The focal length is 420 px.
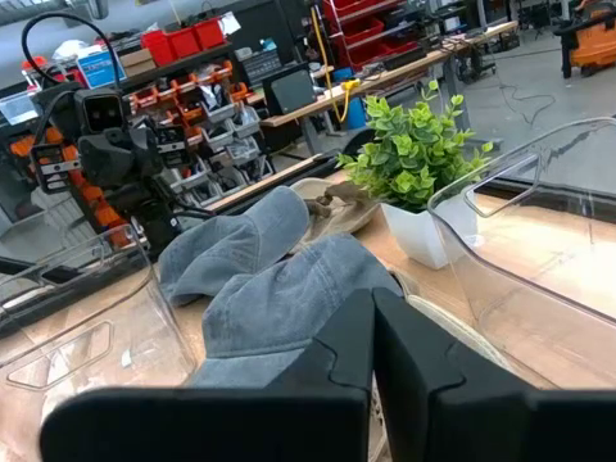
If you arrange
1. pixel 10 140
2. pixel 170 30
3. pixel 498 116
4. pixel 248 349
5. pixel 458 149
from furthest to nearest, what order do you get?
pixel 498 116, pixel 10 140, pixel 170 30, pixel 458 149, pixel 248 349

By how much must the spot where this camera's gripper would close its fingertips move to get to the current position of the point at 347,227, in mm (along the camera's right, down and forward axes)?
(36, -23, 425)

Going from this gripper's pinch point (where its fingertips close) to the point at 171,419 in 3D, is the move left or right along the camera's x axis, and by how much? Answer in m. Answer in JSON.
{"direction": "left", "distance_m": 0.027}

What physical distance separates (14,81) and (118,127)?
508.8 cm

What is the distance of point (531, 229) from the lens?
0.40 m

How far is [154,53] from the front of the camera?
2.26 meters

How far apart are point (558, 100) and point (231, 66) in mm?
2781

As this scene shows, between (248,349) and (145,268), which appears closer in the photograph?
(248,349)

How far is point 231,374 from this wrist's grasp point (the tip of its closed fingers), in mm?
199

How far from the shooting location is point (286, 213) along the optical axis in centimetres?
53.4

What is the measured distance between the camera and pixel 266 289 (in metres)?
0.32

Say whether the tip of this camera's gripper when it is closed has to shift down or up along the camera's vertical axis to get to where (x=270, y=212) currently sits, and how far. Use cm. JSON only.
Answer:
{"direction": "up", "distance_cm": 4.3}

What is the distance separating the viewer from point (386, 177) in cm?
37.1

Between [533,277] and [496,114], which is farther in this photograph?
[496,114]

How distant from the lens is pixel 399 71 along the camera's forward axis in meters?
2.59

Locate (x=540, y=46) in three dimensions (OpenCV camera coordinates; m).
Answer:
(2.811, -2.222, 4.849)

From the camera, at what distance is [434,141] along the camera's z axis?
1.125ft

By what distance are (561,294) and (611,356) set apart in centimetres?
6.1

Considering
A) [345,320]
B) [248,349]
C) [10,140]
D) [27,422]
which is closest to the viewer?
[345,320]

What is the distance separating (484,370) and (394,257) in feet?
1.29

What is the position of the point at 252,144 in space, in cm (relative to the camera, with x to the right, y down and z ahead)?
(-33.1, -51.8, 250.0)

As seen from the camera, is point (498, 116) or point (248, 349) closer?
point (248, 349)

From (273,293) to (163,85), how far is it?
90.63 inches

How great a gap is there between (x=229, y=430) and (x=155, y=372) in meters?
0.43

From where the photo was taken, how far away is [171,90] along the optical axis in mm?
2293

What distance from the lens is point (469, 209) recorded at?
379 mm

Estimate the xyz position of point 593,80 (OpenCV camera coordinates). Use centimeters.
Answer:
(255.1, -134.8, 356.3)
